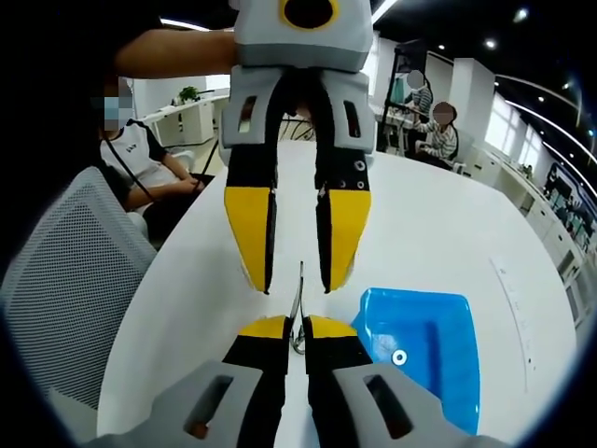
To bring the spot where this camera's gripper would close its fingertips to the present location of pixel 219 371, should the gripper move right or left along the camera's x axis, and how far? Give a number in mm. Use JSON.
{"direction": "left", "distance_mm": 32}

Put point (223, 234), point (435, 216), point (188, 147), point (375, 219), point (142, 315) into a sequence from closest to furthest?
point (142, 315)
point (223, 234)
point (375, 219)
point (435, 216)
point (188, 147)

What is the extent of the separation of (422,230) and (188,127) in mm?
3574

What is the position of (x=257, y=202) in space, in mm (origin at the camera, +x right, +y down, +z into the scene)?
(-18, -11, 84)

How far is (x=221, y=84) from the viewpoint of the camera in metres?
3.29

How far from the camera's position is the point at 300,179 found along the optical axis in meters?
0.39

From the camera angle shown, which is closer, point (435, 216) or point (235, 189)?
point (235, 189)

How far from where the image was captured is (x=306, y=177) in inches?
15.88

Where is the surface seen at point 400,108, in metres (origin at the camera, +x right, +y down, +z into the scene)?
(0.899, -1.067, 1.360)

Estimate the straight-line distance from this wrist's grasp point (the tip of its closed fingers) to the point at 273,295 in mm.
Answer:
82

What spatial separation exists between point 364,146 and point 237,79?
83mm

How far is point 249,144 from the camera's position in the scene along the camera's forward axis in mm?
86

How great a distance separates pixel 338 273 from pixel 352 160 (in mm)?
55

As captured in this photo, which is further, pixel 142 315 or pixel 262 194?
pixel 142 315

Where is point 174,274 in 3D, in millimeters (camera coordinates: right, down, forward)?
(-155, 58, 204)

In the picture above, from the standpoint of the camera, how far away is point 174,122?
2654 mm

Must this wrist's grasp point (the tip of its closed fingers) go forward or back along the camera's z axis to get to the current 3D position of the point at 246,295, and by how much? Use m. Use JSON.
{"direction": "forward", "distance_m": 0.072}

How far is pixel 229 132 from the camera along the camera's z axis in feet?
0.28

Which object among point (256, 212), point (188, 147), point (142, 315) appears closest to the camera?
point (256, 212)

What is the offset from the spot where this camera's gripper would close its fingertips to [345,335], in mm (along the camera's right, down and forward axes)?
(18, -11, -44)

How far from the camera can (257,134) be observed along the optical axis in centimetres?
8.6

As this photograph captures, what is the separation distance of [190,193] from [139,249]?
51.9 cm

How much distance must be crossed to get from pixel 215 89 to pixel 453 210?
4.84 m

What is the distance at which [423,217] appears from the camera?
0.33 meters

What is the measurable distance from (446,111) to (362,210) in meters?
2.08

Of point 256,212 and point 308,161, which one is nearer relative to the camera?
point 256,212

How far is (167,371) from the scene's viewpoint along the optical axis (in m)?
0.12
